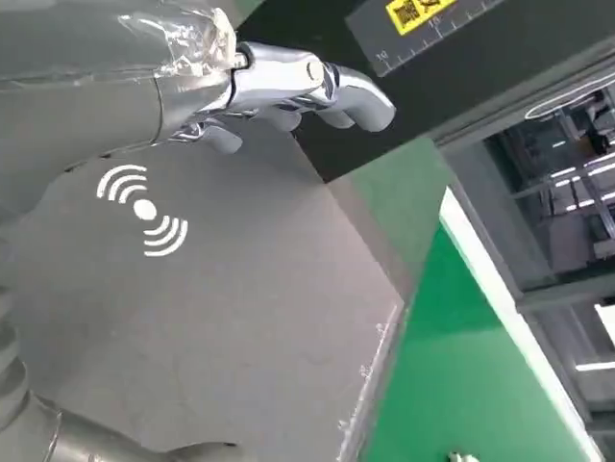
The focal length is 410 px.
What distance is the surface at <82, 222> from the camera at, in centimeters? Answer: The camera sees the surface at <82, 222> at a depth of 20.7 centimeters.
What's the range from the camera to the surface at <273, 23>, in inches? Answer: From where the picture was taken, the surface at <273, 23> is about 13.1 inches away.
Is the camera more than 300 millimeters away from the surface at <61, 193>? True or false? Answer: False.
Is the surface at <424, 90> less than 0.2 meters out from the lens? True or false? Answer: False.
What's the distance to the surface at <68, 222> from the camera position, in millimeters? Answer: The depth of the surface at <68, 222> is 202 millimeters.
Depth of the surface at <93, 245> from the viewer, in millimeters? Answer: The surface at <93, 245> is at a depth of 208 millimeters.
